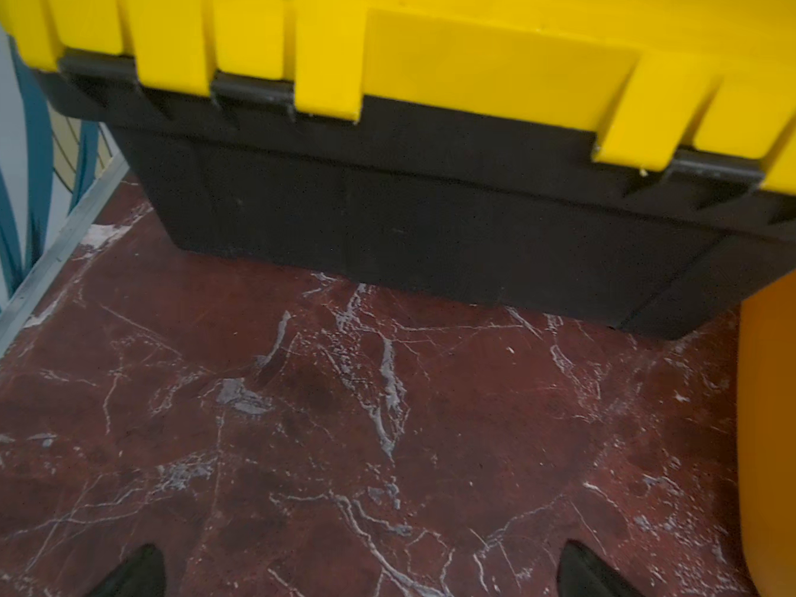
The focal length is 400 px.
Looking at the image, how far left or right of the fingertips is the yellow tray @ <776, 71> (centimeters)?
Right 11.6 cm

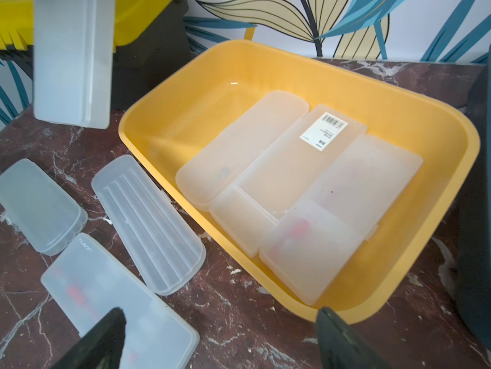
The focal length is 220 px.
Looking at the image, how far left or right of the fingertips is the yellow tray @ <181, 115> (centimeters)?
Left 6.6 cm

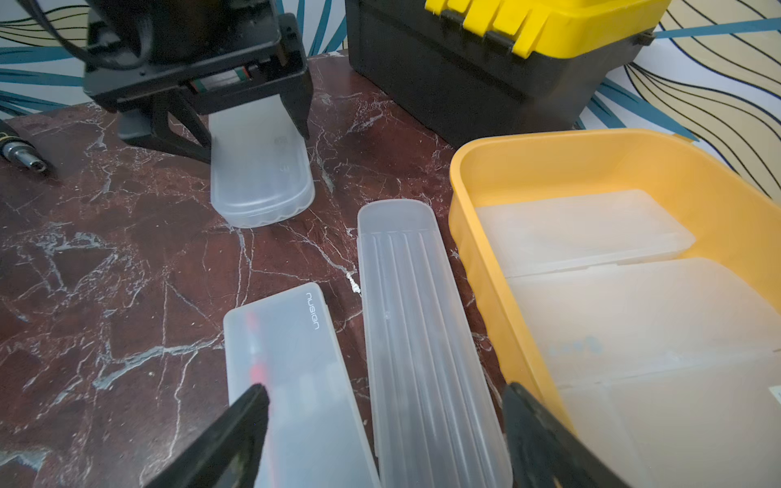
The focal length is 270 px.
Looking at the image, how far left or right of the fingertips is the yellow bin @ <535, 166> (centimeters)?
Right 14.5 cm

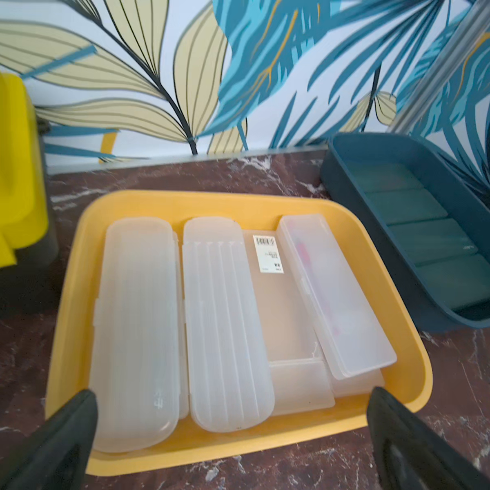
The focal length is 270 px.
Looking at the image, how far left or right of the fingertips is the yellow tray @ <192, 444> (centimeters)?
Left 3.1 cm

